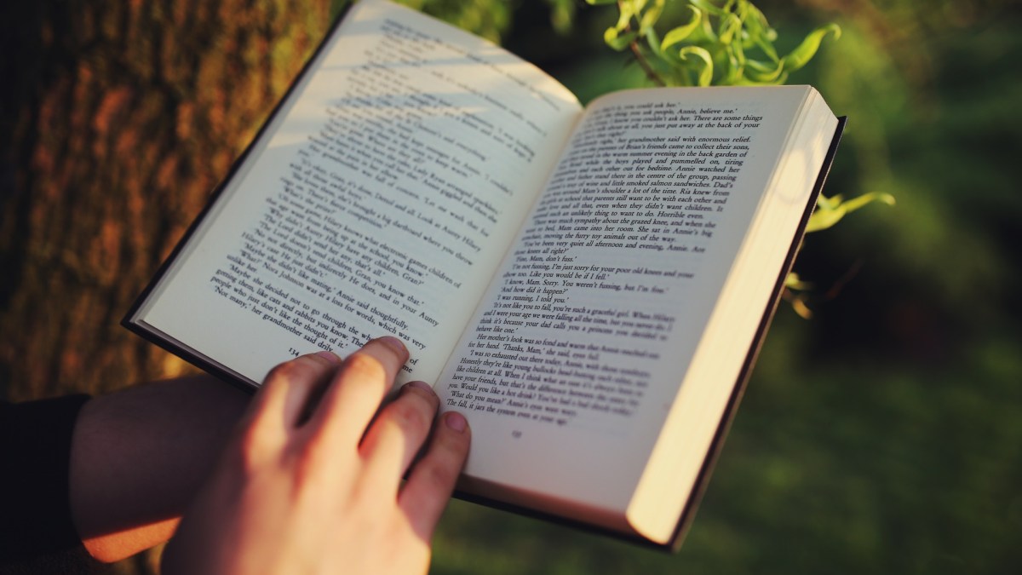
<question>Camera distance of the green leaf located at (841, 208)? Give it in millimeters. A rough figure will do.</question>
<answer>The green leaf located at (841, 208) has a depth from the camera of 493 mm.</answer>
<question>I need the width of the right book page located at (634, 301). Give it in millimeters. A rough figure will do.</question>
<answer>The right book page located at (634, 301) has a width of 109 mm.</answer>
<question>Tell me how wide the green leaf located at (841, 208) is. Give it in millimeters. A rough figure will do.</question>
<answer>The true width of the green leaf located at (841, 208) is 11 mm.</answer>
<question>I need the length of the right book page located at (634, 301). Give it in millimeters. A rough figure will do.</question>
<answer>Judging from the image, the right book page located at (634, 301) is about 202 mm long.</answer>
